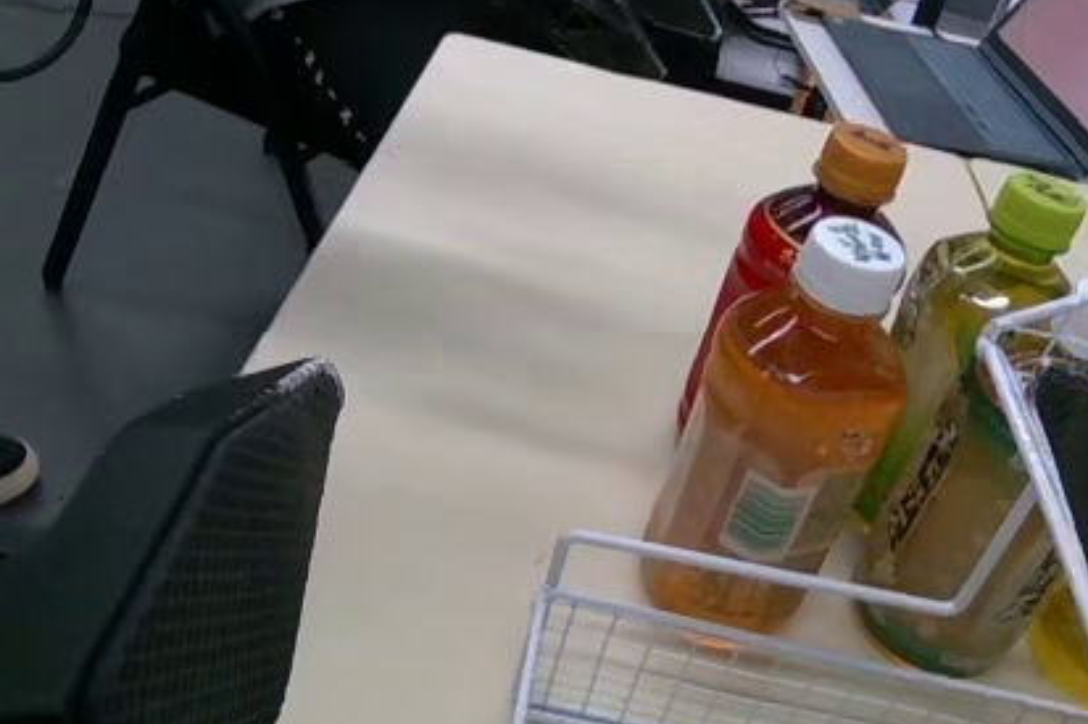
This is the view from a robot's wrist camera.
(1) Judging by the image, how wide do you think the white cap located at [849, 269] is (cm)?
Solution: About 2.8 cm.
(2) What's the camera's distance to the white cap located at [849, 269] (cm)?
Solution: About 28.8 cm.
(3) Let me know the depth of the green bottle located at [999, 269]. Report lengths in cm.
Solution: About 35.5 cm.
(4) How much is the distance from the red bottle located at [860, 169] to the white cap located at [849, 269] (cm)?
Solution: About 6.1 cm.
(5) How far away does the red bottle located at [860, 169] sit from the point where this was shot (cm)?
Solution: About 33.7 cm.
